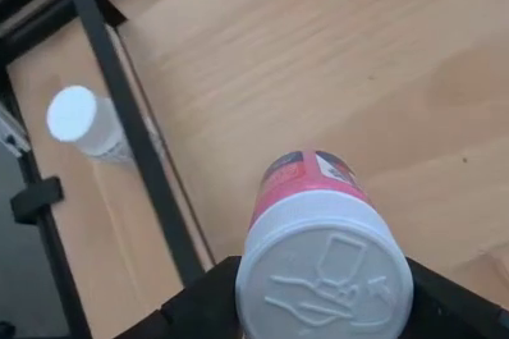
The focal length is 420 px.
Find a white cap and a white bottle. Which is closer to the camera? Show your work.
White cap: pixel (324, 276), depth: about 8.7 cm
White bottle: pixel (82, 115), depth: about 30.0 cm
Depths: 8.7 < 30.0
Answer: white cap
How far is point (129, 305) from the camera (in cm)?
37.2
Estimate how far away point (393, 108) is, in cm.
18.7
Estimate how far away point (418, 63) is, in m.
0.19
